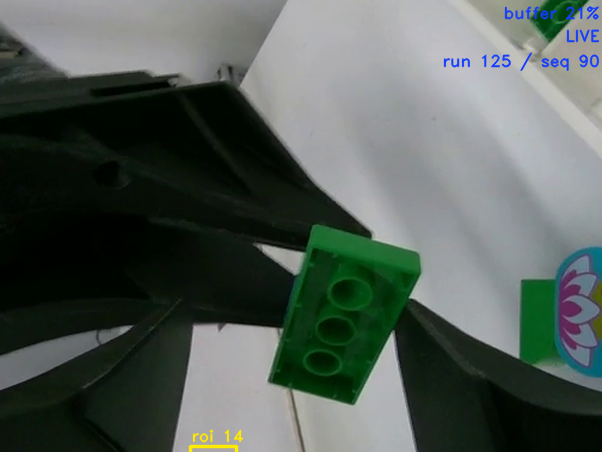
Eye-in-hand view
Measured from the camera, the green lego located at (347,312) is 14.0 centimetres away.
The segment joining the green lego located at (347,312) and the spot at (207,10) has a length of 71.8 centimetres.
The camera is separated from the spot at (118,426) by 8.5 centimetres.
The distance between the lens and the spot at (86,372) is 8.6 centimetres.
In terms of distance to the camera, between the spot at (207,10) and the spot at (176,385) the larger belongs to the spot at (207,10).
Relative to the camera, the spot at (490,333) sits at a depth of 30.3 centimetres.
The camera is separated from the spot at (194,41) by 77.8 centimetres.
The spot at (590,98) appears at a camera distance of 26.3 centimetres.
